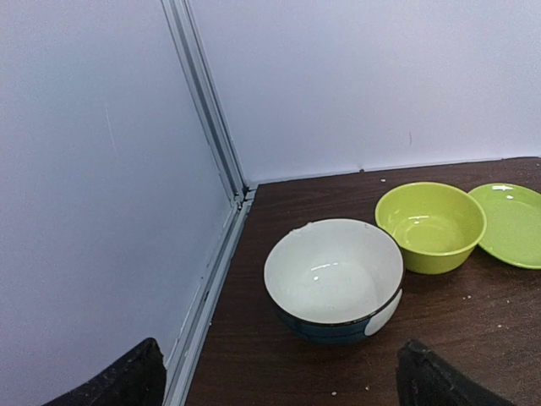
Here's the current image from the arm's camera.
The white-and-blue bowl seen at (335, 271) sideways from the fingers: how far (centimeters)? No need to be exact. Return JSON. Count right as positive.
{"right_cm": 5}

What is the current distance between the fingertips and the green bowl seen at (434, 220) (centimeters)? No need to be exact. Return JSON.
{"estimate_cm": 27}

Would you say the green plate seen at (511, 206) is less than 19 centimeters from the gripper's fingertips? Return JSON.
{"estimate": false}

